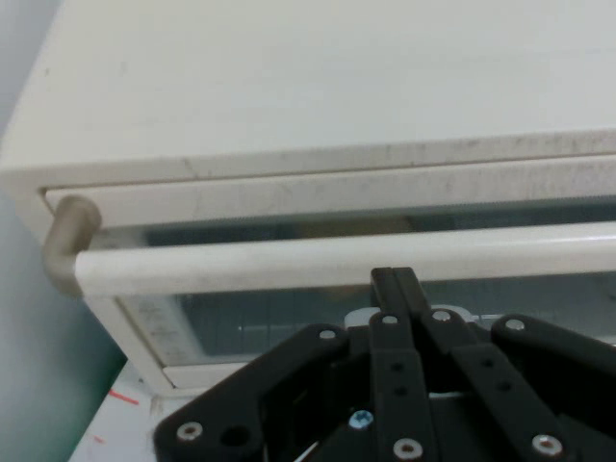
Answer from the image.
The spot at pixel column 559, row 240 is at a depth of 10 inches.
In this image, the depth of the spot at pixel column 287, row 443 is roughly 5 inches.
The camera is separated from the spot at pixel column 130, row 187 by 12 inches.
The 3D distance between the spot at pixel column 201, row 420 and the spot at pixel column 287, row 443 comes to 1 inch.
